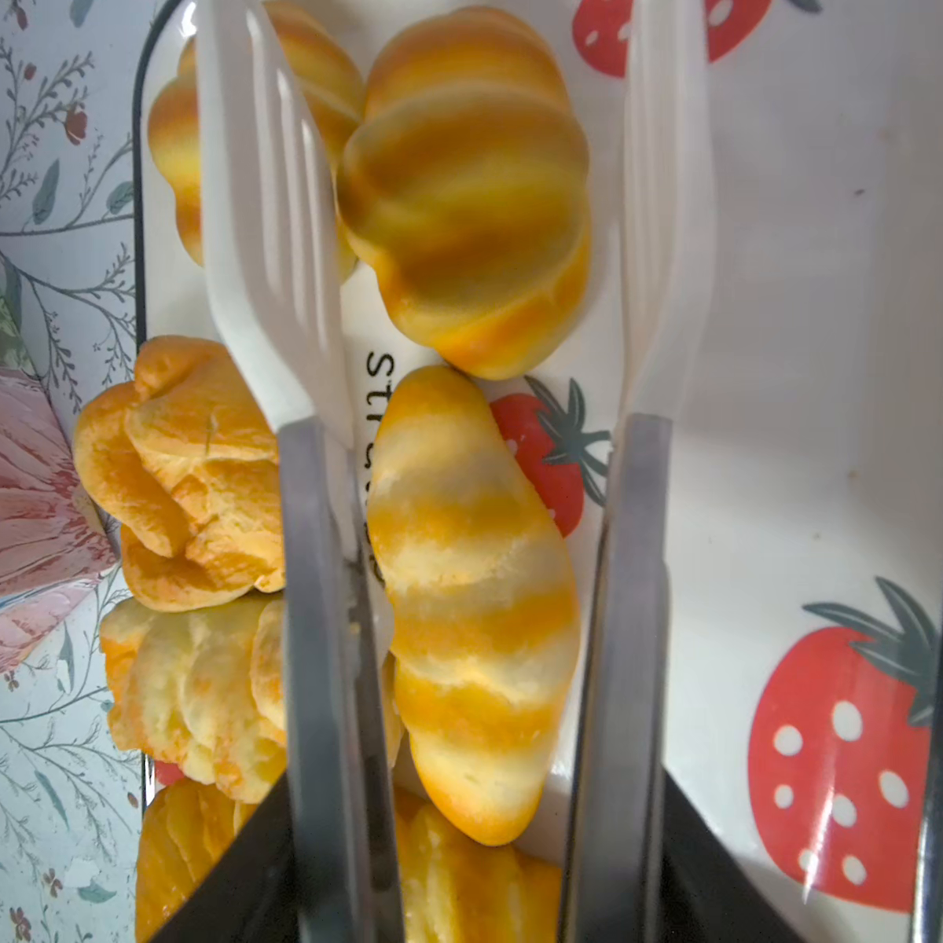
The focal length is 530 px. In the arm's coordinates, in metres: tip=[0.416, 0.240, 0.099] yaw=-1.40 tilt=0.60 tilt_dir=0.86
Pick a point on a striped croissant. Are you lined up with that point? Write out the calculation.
Striped croissant: at (469, 548)
Where the gripper would land if lowered straight down: (472, 759)
Error right in the picture ≈ -0.017 m
Error up in the picture ≈ 0.028 m
Picture right, in the arm's axes = (cos(yaw), sin(yaw)) = (cos(-1.40), sin(-1.40)) = (0.170, -0.985)
Picture up, in the arm's axes = (-sin(yaw), cos(yaw)) = (0.985, 0.170)
Move = error right · picture right + error up · picture up = -0.017 · (0.170, -0.985) + 0.028 · (0.985, 0.170) = (0.025, 0.022) m
Target = tip + move = (0.416, 0.240) + (0.025, 0.022) = (0.441, 0.262) m
Length of the move = √(0.025² + 0.022²) = 0.033 m
Lined up (within 0.02 m)? 0.033 ≥ 0.02, so no
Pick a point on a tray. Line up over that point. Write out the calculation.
Tray: at (815, 544)
Where the gripper would land if lowered straight down: (472, 759)
Error right in the picture ≈ 0.066 m
Error up in the picture ≈ 0.028 m
Picture right, in the arm's axes = (cos(yaw), sin(yaw)) = (cos(-1.40), sin(-1.40)) = (0.170, -0.985)
Picture up, in the arm's axes = (-sin(yaw), cos(yaw)) = (0.985, 0.170)
Move = error right · picture right + error up · picture up = 0.066 · (0.170, -0.985) + 0.028 · (0.985, 0.170) = (0.039, -0.060) m
Target = tip + move = (0.416, 0.240) + (0.039, -0.060) = (0.455, 0.180) m
Length of the move = √(0.039² + (-0.060)²) = 0.072 m
Lined up before the move (within 0.02 m)? 0.072 ≥ 0.02, so no
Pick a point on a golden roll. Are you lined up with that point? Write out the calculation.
Golden roll: at (464, 162)
Where the gripper would land if lowered straight down: (472, 759)
Error right in the picture ≈ -0.013 m
Error up in the picture ≈ 0.115 m
Picture right, in the arm's axes = (cos(yaw), sin(yaw)) = (cos(-1.40), sin(-1.40)) = (0.170, -0.985)
Picture up, in the arm's axes = (-sin(yaw), cos(yaw)) = (0.985, 0.170)
Move = error right · picture right + error up · picture up = -0.013 · (0.170, -0.985) + 0.115 · (0.985, 0.170) = (0.111, 0.032) m
Target = tip + move = (0.416, 0.240) + (0.111, 0.032) = (0.527, 0.272) m
Length of the move = √(0.111² + 0.032²) = 0.116 m
Lined up (within 0.02 m)? 0.116 ≥ 0.02, so no
